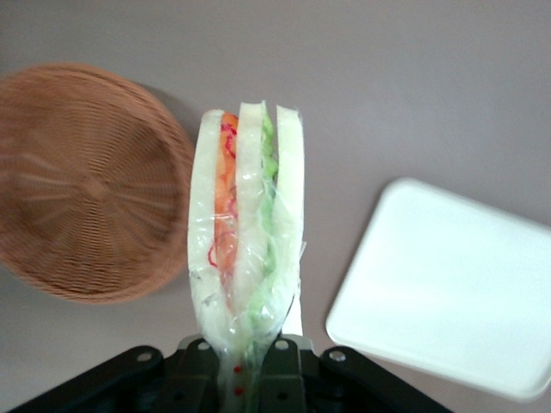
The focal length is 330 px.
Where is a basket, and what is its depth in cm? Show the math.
Pixel: (87, 181)
Edge pixels: (96, 68), (96, 303)
Apparent size = 303 - 68 = 235 px
Physical size ≈ 28.7 cm
Depth = focal length × physical size / apparent size = 330 × 28.7 / 235 = 40.3 cm
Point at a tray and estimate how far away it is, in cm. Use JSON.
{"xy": [448, 284], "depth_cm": 49.2}
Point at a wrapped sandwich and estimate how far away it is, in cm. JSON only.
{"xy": [248, 249], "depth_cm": 11.9}
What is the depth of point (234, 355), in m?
0.110
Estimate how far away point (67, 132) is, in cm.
41.6
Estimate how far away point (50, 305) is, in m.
0.497
